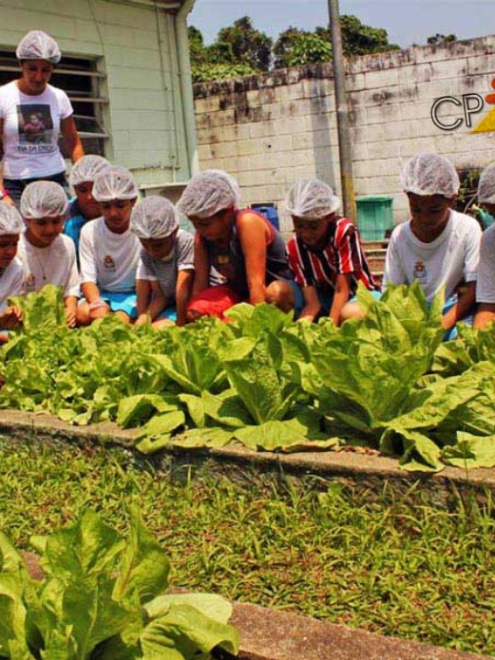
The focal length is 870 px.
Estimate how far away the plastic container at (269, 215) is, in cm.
860.2
